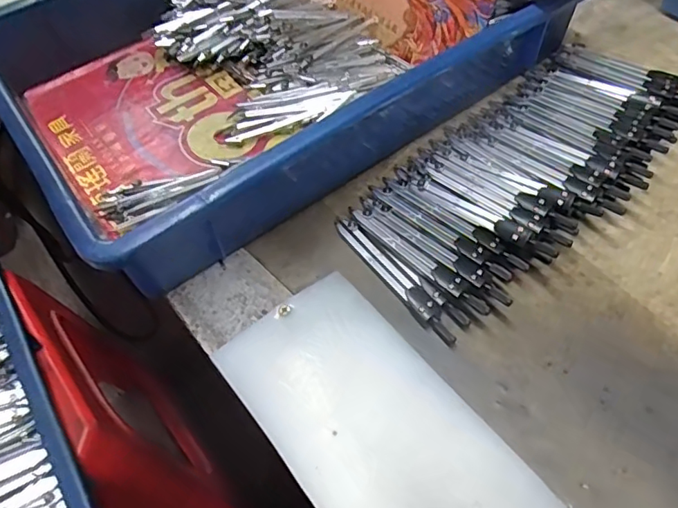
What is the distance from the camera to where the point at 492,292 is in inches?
12.98

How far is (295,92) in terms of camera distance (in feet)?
1.410

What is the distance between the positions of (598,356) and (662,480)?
68mm

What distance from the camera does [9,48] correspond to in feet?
1.373

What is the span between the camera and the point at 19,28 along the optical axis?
16.51 inches

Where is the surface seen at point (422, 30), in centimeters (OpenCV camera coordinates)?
(6.8, -18.1, 43.4)

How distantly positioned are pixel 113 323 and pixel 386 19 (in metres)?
0.576

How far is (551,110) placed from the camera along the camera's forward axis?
40.1 cm

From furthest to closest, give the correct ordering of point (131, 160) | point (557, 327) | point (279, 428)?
point (131, 160) > point (557, 327) > point (279, 428)

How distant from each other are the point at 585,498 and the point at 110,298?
65.4 centimetres

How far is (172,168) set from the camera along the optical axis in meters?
0.416

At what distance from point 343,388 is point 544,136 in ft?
0.747

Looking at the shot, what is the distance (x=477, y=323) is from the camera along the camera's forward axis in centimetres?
33.8

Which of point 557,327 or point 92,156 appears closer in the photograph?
point 557,327

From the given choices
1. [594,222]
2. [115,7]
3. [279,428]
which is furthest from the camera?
[115,7]

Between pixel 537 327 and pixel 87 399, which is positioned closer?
pixel 537 327

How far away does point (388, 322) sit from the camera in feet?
1.111

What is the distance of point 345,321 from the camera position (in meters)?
0.336

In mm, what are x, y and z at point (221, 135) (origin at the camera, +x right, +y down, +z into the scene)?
(-90, -92, 424)

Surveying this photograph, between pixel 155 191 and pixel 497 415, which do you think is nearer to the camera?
pixel 497 415

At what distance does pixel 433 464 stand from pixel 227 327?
0.144 m

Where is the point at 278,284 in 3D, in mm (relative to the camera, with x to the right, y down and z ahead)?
(-39, 19, 361)

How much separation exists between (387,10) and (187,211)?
262mm
